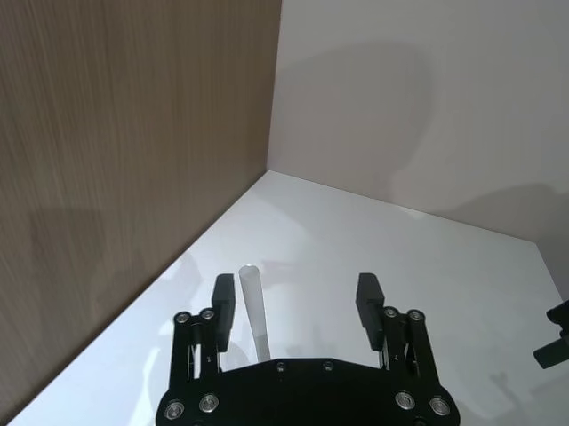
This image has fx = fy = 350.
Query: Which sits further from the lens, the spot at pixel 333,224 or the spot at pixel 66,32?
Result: spot at pixel 333,224
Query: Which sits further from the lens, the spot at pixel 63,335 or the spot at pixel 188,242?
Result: spot at pixel 188,242
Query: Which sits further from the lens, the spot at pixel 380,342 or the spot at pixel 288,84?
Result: spot at pixel 288,84
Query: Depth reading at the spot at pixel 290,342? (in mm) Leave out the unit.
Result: 376
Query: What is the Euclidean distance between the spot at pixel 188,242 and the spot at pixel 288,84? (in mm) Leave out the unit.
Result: 333
